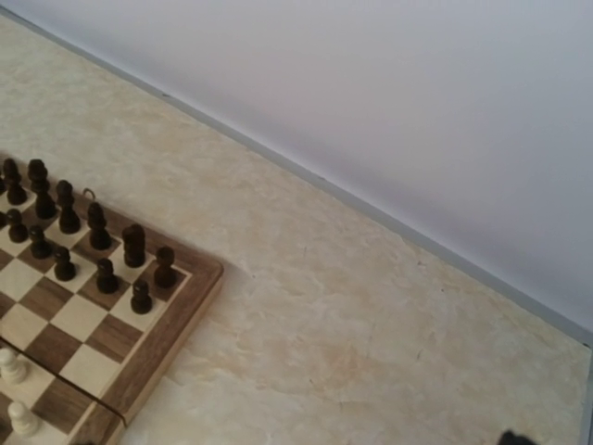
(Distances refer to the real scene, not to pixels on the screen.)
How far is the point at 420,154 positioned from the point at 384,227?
84mm

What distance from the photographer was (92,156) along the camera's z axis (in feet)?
1.535

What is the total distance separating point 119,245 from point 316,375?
187 mm

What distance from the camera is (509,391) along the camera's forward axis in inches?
14.78

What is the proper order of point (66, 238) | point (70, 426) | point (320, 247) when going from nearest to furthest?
1. point (70, 426)
2. point (66, 238)
3. point (320, 247)

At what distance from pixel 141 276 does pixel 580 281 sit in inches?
16.66

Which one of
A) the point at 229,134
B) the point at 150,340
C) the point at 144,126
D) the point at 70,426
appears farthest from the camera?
the point at 229,134

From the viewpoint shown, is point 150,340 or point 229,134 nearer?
point 150,340

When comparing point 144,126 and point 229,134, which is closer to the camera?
point 144,126

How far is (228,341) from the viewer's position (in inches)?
14.06

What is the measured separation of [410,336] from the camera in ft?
1.304

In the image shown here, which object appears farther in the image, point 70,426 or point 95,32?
point 95,32

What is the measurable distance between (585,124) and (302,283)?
0.932ft

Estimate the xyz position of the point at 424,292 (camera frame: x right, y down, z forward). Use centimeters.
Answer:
(12.6, 6.6, 43.6)

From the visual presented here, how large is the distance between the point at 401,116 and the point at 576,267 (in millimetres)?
236

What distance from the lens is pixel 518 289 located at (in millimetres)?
482

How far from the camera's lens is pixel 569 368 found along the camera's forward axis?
406 mm

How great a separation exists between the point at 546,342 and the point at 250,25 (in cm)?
44.9

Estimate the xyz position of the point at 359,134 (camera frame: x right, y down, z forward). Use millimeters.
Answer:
(71, -93, 495)

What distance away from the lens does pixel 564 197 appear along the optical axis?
40.8cm

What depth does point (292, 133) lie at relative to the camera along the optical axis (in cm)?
54.0

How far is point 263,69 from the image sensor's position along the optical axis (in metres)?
0.513

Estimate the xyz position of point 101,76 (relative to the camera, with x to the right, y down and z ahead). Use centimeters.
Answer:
(-24.8, -19.0, 57.6)
